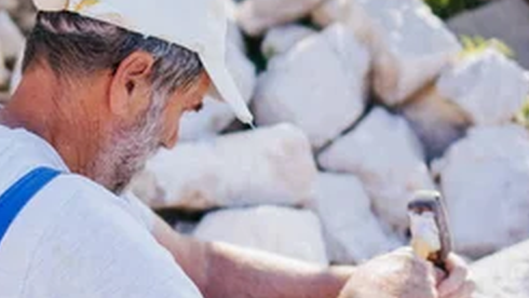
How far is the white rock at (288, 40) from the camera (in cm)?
516.8
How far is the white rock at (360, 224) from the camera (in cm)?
464.1
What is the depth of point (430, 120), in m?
5.12
